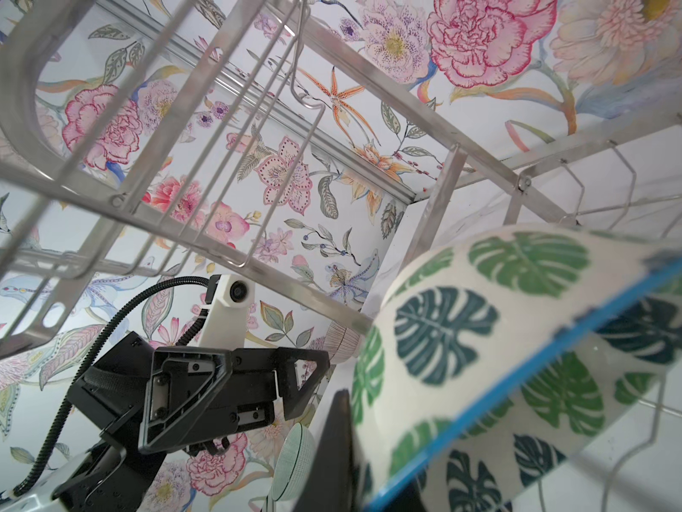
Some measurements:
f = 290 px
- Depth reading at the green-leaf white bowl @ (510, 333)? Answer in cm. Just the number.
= 5.2
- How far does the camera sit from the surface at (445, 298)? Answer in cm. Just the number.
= 6.7
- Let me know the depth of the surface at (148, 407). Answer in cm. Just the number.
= 21.7
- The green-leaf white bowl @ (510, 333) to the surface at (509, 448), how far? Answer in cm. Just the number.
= 10.3
